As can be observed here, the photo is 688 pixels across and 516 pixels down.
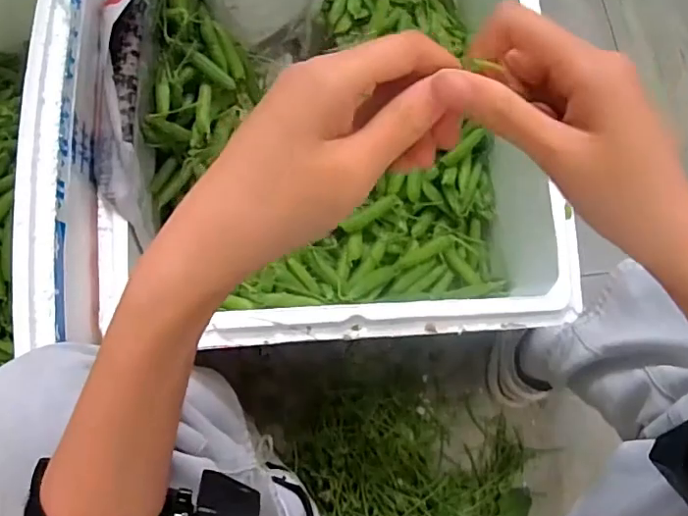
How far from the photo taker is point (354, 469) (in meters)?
0.65

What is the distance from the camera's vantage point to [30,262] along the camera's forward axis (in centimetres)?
38.2

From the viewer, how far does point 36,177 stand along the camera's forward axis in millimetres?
392

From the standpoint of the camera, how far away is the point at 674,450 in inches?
10.76

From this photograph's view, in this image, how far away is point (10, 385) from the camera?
275mm

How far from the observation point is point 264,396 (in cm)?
69.2

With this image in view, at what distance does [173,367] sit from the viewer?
215 mm

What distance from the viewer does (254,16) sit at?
635mm

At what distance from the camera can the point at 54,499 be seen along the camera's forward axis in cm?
20.9
